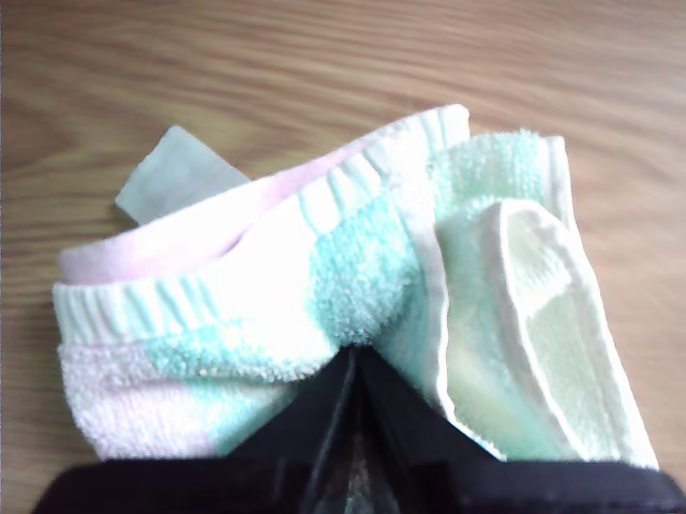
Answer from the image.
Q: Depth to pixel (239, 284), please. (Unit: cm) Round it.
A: Estimated at 11 centimetres.
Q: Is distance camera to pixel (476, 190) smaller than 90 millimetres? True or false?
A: false
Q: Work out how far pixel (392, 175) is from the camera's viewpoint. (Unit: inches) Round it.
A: I'd say 5 inches.
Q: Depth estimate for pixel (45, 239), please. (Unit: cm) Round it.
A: Looks like 13 centimetres.
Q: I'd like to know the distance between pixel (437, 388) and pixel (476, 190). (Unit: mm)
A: That's roughly 47 millimetres.
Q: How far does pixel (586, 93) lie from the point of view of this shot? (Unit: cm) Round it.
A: 12 centimetres from the camera.
